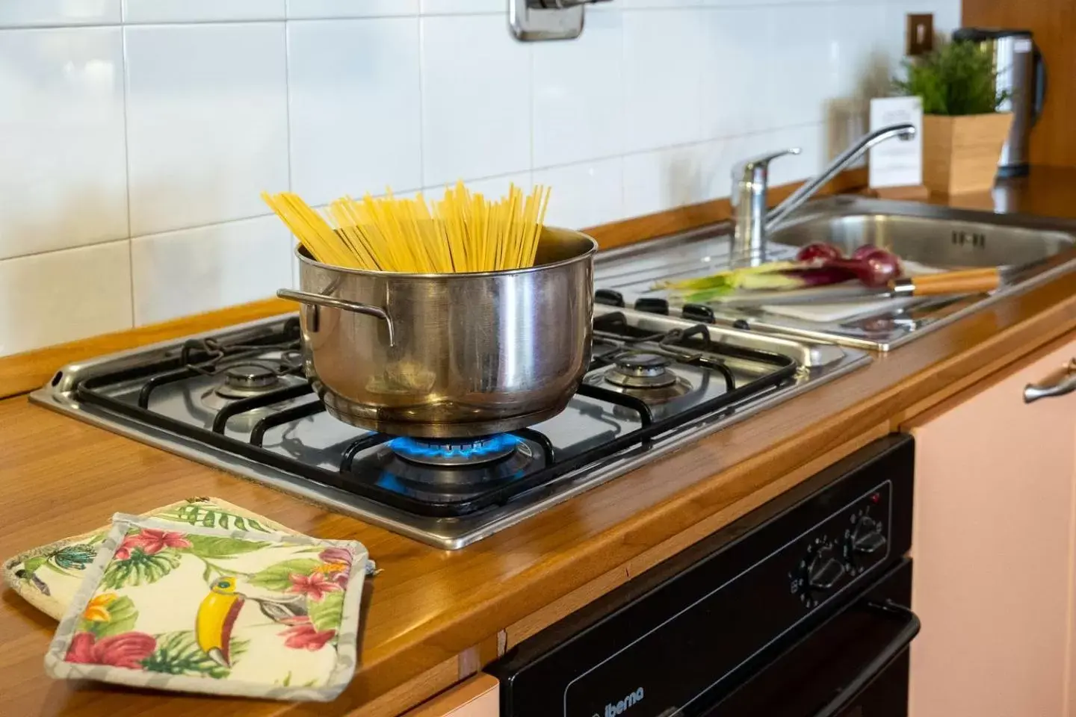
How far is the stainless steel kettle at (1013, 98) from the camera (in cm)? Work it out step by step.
Edge pixels: (972, 27), (1023, 174)
Actual span ≈ 30.9 cm
Apparent span = √((1023 - 972)² + (174 - 27)²) = 156 px
Focal length ≈ 1230 px
Depth = focal length · actual span / apparent span = 1230 · 30.9 / 156 = 243.6 cm
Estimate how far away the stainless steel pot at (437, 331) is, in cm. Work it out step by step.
Edge pixels: (278, 295), (592, 271)
Actual span ≈ 22.5 cm
Apparent span = √((592 - 278)² + (295 - 271)²) = 315 px
Depth = focal length · actual span / apparent span = 1230 · 22.5 / 315 = 87.9 cm
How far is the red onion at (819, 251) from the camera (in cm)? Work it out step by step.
Edge pixels: (796, 255), (842, 254)
Actual span ≈ 6.2 cm
Apparent span = √((842 - 796)² + (255 - 254)²) = 46 px
Depth = focal length · actual span / apparent span = 1230 · 6.2 / 46 = 165.8 cm
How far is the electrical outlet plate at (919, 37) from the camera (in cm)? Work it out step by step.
Edge pixels: (920, 13), (919, 55)
Actual span ≈ 8.6 cm
Apparent span = √((920 - 919)² + (55 - 13)²) = 42 px
Depth = focal length · actual span / apparent span = 1230 · 8.6 / 42 = 251.9 cm
